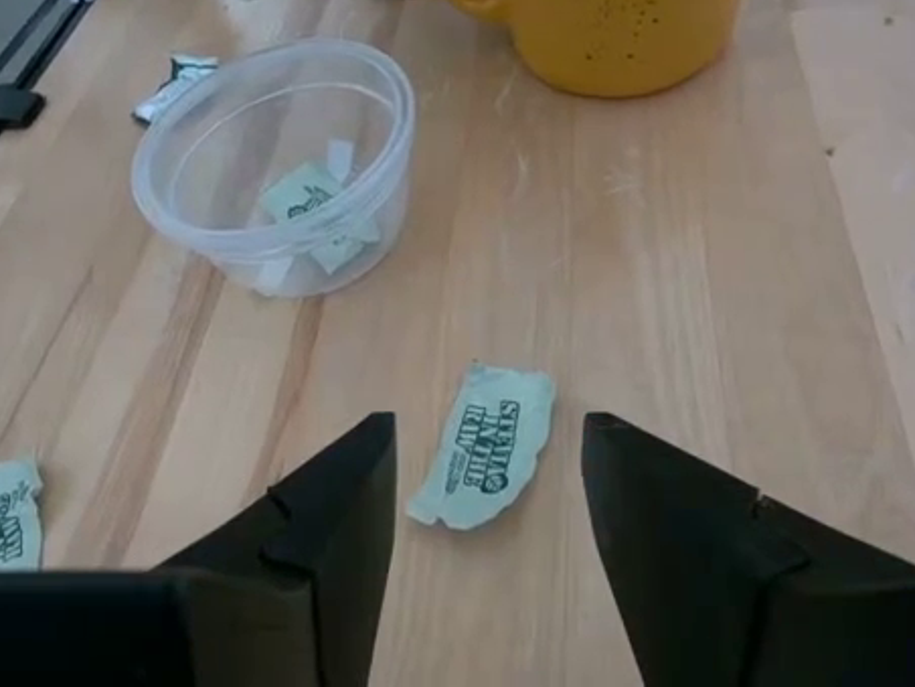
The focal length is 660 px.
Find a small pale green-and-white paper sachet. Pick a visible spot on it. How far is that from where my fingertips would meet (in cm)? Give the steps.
Where the fingertips would meet: at (489, 442), depth ≈ 10.9 cm
Small pale green-and-white paper sachet: at (480, 471), depth ≈ 20.1 cm
Forward = object depth − fingertip depth = 20.1 − 10.9 = 9.2 cm
Right of the fingertips ≈ 0.6 cm
Down from the fingertips ≈ 2.4 cm
Straight-line distance = √(forward² + right² + down²) = √(9.2² + 0.6² + 2.4²) = 9.5 cm
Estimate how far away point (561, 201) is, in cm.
25.8
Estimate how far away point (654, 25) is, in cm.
25.2
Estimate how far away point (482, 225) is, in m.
0.260
